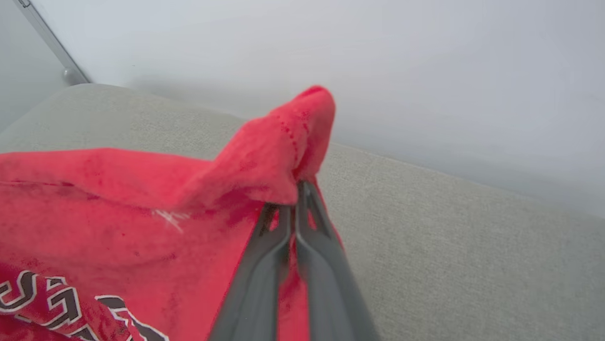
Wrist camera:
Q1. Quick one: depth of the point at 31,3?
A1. 75.5 cm

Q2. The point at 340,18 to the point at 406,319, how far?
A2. 42.1 cm

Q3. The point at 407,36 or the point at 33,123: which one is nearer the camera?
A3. the point at 407,36

